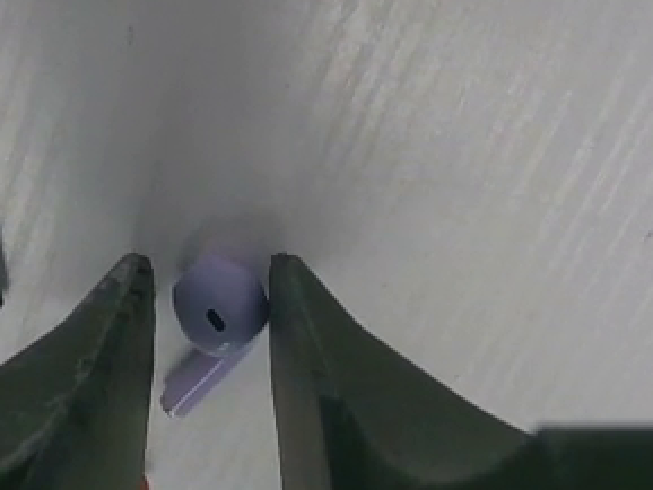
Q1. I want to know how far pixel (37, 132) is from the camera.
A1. 135 millimeters

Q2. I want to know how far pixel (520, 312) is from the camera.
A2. 166 millimeters

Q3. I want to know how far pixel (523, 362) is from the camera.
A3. 172 millimeters

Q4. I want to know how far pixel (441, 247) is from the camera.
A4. 157 millimeters

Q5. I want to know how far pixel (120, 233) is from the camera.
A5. 146 millimeters

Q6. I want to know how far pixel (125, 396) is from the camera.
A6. 93 millimeters

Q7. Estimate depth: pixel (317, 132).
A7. 143 millimeters

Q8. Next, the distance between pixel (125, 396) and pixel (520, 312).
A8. 92 millimeters

